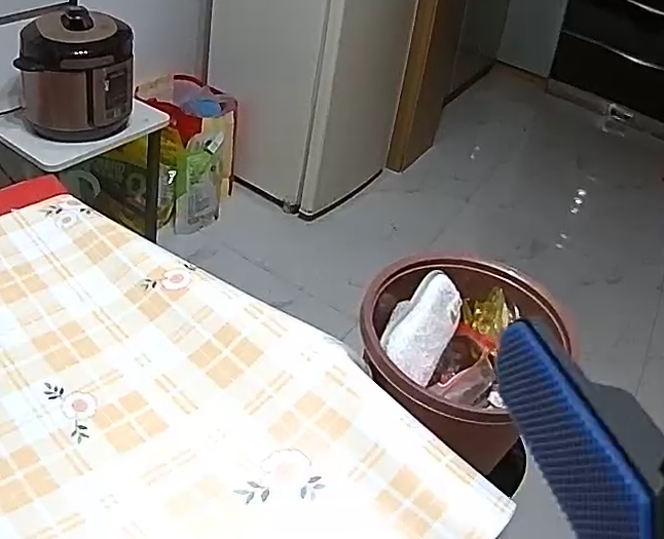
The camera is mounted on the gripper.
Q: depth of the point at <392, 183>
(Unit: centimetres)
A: Around 229.1 centimeters.
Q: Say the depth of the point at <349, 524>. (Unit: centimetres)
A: Looks like 45.5 centimeters.
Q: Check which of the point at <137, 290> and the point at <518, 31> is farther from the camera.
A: My answer is the point at <518, 31>.
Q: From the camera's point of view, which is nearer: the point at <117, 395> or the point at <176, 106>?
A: The point at <117, 395>, I think.
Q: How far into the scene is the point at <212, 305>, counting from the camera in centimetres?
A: I'd estimate 58.7 centimeters.
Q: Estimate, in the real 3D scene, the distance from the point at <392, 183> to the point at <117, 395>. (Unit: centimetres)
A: Best guess: 187.0 centimeters.
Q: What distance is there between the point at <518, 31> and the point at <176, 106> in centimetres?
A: Best guess: 216.7 centimeters.
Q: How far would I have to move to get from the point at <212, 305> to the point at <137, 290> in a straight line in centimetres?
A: Close to 8.1 centimeters.
